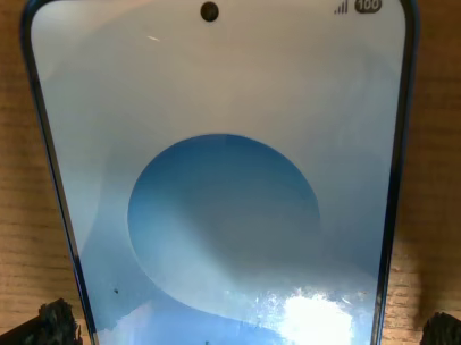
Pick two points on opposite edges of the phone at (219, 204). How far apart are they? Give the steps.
Actual size: about 7.4 cm
Edges: (60, 204), (395, 204)
Size in the image = 395 - 60 = 335 px
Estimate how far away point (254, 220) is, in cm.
8.2
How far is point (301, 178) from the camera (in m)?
0.08
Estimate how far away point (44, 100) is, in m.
0.07
